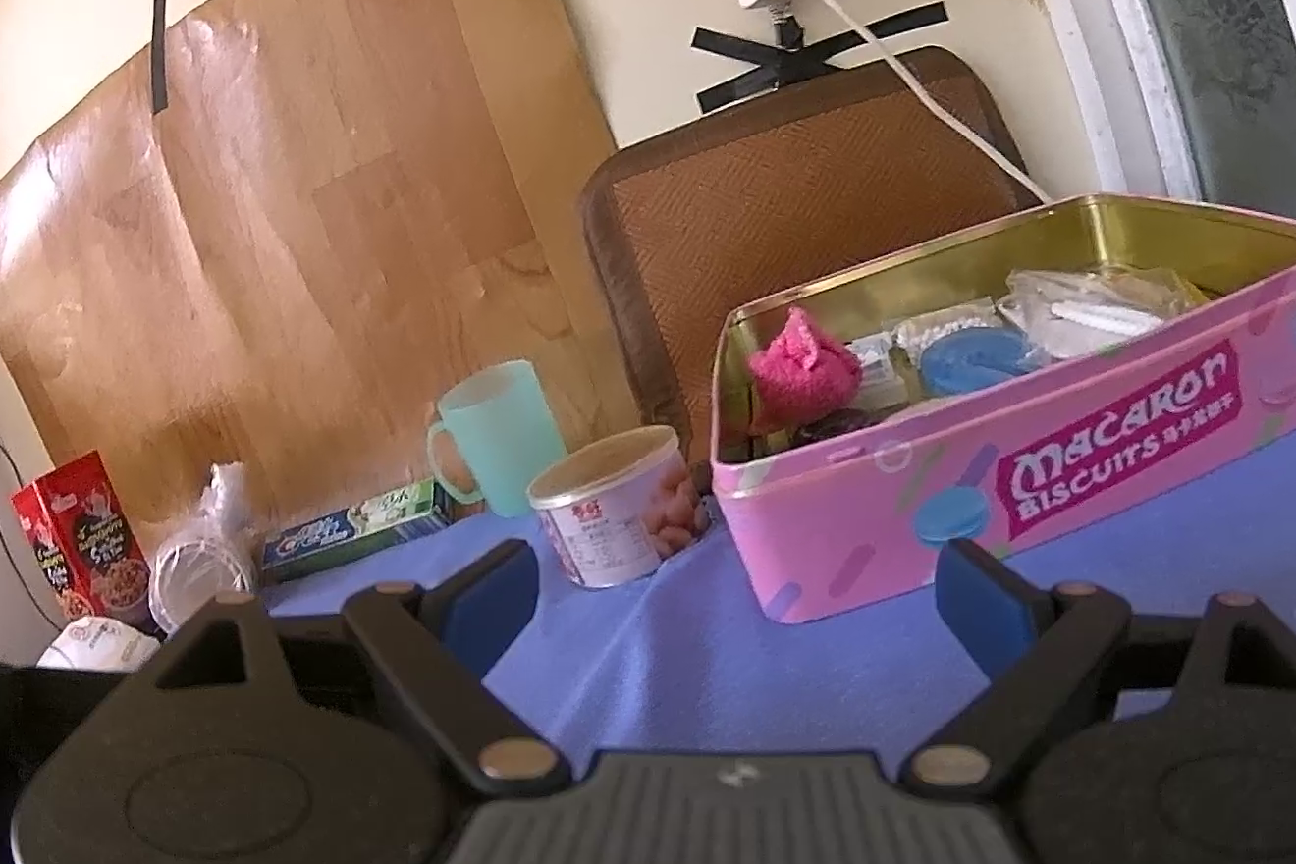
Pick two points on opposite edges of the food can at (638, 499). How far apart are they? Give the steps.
Actual size ≈ 7.7 cm
Edges: (552, 543), (688, 475)
Apparent size = √((688 - 552)² + (543 - 475)²) = 152 px
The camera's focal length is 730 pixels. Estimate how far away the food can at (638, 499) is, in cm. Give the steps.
Distance = focal length · actual size / apparent size = 730 · 7.7 / 152 = 37.0 cm
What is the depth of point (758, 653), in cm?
25.6
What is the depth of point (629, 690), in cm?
24.4
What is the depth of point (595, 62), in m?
0.55
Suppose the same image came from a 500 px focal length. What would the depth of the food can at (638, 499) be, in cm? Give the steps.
Distance = focal length · actual size / apparent size = 500 · 7.7 / 152 = 25.3 cm
